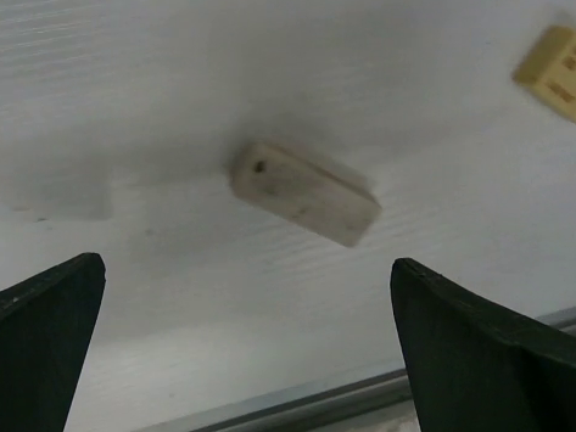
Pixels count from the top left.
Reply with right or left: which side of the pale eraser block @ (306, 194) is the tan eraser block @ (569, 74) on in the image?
right
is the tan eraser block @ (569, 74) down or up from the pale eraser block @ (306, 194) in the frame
up
